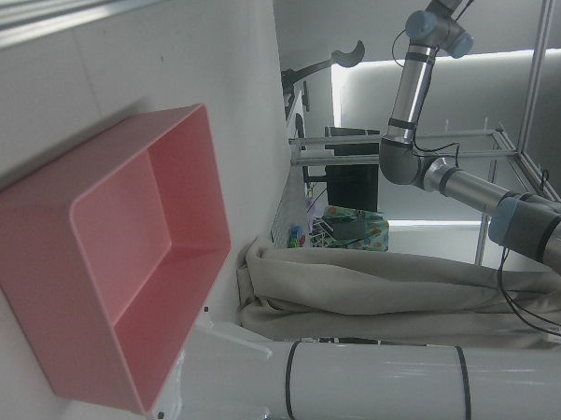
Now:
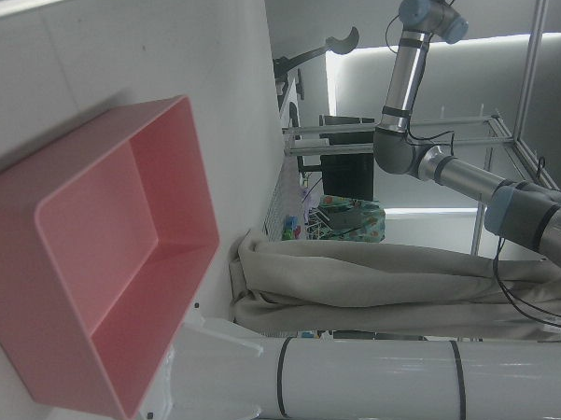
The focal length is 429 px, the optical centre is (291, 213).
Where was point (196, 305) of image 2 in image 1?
[206, 309]
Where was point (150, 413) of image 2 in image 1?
[161, 413]
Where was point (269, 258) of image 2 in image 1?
[276, 264]
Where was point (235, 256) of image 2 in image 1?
[243, 262]
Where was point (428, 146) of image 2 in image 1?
[434, 157]
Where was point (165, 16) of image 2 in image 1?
[182, 28]
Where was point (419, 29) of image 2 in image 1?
[425, 43]
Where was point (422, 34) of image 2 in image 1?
[428, 48]
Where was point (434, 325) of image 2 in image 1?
[439, 334]
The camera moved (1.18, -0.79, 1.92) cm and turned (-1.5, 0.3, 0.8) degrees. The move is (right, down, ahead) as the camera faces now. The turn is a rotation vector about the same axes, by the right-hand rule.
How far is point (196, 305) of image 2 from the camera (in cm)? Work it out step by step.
In image 1: (206, 309)
Lens distortion: small
Without the rotation = (206, 309) rotated by (1.5, -0.3, -0.8) degrees = (205, 299)
Parallax in x = 205 - 196 = 9 px, too small to triangulate
Depth ≈ 79.6 cm
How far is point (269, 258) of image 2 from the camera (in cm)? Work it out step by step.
In image 1: (276, 264)
Lens distortion: small
Without the rotation = (276, 264) rotated by (1.5, -0.3, -0.8) degrees = (274, 253)
Parallax in x = 274 - 269 = 5 px, too small to triangulate
Depth ≈ 100.7 cm
